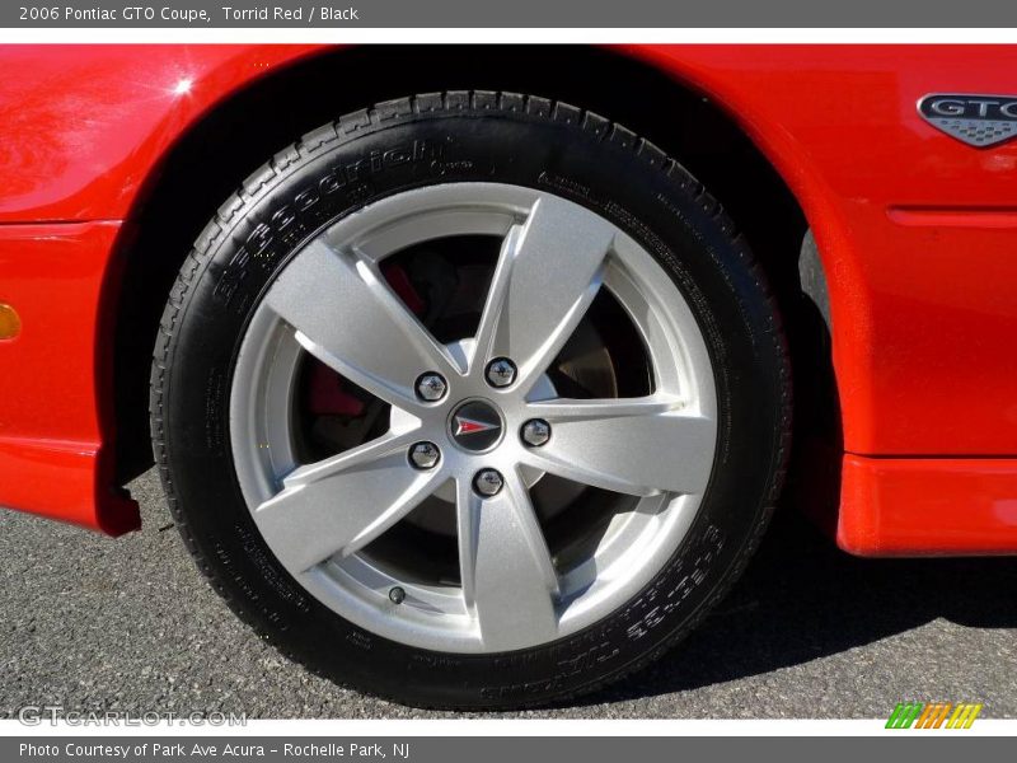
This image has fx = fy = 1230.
In this image, is the wheel arch narrower than 0.3 metres? Return a boolean.
Answer:
false
Grasp planning: width of the tire at (506, 168)?
Answer:
Close to 0.6 metres.
How far apart are the tire at (506, 168) and the silver alloy wheel at (390, 370) in real space, point to point?
Answer:
Roughly 0.2 metres in a straight line.
I'd like to know the width of the silver alloy wheel.
Answer:
Looks like 0.5 metres.
Looking at this photo, what's the depth of the wheel arch?
Answer:
I'd estimate 1.3 metres.
